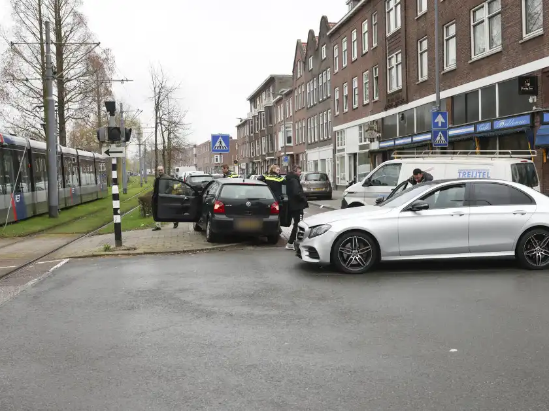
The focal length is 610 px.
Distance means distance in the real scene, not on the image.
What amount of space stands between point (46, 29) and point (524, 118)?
1653 centimetres

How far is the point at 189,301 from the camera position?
7420mm

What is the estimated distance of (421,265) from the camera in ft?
32.4

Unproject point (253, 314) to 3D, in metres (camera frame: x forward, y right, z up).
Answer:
(6.64, -0.23, -1.18)

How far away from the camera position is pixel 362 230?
9.13 m

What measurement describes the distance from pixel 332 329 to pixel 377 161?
29452mm

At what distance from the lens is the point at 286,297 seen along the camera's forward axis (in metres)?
7.53

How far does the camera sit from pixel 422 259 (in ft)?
30.3

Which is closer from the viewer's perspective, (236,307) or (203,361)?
(203,361)

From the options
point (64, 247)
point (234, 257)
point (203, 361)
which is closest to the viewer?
point (203, 361)

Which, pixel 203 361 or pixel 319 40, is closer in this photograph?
pixel 203 361

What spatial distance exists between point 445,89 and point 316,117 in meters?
24.4

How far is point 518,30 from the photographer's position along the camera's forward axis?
66.0ft

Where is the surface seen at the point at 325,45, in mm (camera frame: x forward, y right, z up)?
(46444, 3876, 12190)

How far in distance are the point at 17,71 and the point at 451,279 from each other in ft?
100

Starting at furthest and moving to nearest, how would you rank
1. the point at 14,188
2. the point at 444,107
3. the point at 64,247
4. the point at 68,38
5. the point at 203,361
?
the point at 68,38 → the point at 444,107 → the point at 14,188 → the point at 64,247 → the point at 203,361

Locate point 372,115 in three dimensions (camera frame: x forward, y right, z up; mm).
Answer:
(35092, 5701, 5205)

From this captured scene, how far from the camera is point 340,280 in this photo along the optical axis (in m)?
8.65

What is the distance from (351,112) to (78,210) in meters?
19.7

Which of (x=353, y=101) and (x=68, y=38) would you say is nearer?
(x=68, y=38)

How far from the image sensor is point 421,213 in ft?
30.2

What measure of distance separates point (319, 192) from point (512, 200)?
20804mm

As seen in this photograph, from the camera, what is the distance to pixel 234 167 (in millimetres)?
45702
